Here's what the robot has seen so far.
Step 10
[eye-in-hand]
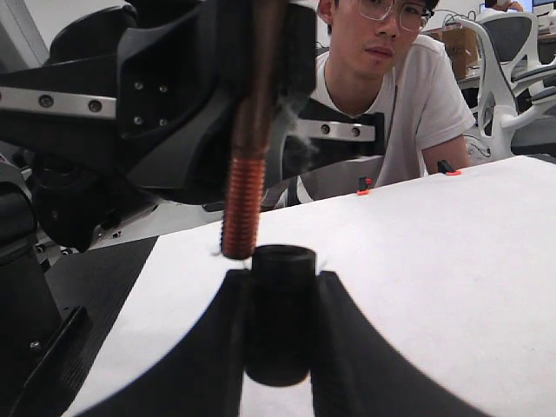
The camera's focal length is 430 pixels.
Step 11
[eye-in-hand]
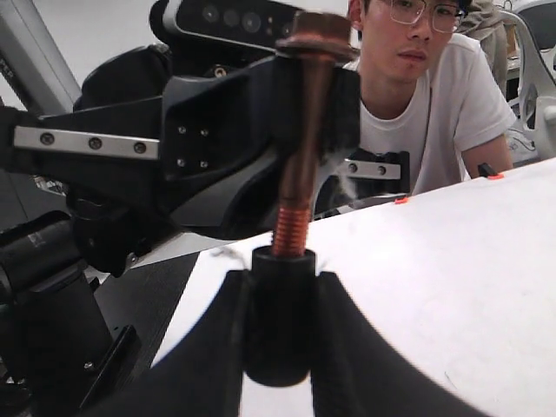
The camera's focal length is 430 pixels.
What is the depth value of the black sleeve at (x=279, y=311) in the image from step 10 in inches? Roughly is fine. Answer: 4 inches
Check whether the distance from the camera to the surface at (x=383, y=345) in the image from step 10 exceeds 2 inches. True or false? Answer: true
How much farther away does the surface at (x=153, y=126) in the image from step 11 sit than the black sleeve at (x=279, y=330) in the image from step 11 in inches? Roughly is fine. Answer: 2 inches
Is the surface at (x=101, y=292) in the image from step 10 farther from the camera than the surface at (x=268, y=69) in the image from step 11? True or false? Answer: true
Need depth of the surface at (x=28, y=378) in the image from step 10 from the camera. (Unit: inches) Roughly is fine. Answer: 14 inches
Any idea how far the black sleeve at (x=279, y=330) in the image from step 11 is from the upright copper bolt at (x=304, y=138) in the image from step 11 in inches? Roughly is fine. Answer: 2 inches
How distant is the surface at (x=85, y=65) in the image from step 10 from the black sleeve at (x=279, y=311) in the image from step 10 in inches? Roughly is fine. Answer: 4 inches
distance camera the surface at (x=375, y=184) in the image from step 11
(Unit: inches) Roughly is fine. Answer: 8 inches
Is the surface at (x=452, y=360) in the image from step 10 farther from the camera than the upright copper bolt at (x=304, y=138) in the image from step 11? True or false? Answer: true
